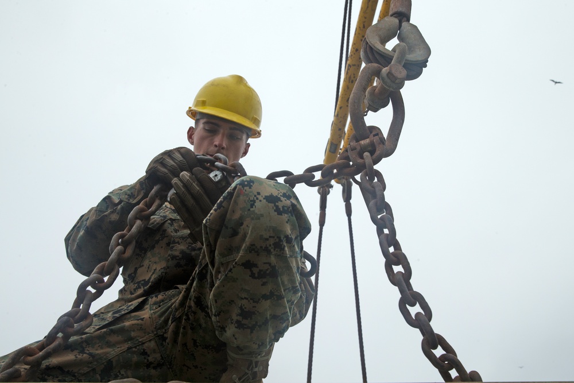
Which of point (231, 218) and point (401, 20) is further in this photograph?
point (401, 20)

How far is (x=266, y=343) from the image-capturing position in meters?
1.64

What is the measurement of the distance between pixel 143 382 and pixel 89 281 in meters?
0.44

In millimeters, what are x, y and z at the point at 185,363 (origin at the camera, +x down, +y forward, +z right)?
(659, 1822, -389)

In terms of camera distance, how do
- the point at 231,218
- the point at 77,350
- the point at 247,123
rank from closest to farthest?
the point at 231,218, the point at 77,350, the point at 247,123

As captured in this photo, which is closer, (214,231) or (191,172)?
(214,231)

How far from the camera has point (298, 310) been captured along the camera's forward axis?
7.01 ft

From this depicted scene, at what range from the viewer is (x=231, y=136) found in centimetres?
289

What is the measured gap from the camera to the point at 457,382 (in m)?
1.30

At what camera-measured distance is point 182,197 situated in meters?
1.94

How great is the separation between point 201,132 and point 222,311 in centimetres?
151

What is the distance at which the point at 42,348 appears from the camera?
5.51 ft

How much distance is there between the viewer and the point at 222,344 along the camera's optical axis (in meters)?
1.80

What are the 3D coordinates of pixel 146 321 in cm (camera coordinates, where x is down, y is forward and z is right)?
(52, 189, -56)

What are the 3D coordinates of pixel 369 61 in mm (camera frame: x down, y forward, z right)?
(-553, 2014, 349)

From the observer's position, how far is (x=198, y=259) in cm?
211

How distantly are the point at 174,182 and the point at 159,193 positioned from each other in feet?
0.41

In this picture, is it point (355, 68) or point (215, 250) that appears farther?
point (355, 68)

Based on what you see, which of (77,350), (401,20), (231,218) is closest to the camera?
(231,218)

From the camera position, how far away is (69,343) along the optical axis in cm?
182

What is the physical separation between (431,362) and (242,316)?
0.60 metres

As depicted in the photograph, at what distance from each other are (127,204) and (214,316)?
829 millimetres

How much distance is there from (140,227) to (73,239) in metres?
0.67
